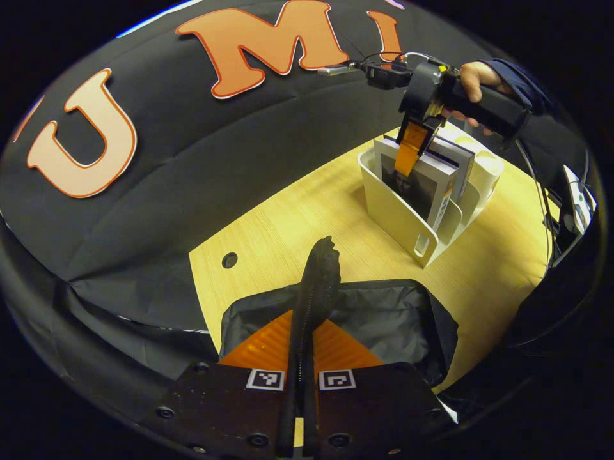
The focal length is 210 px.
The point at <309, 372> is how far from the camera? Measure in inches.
It's 2.7 inches away.
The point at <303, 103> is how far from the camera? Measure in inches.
It's 17.2 inches away.
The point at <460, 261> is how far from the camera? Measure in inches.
It's 15.1 inches away.
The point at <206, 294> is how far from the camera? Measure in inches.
It's 20.2 inches away.
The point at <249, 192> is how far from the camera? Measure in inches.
It's 23.3 inches away.
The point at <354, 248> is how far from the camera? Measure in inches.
It's 19.3 inches away.
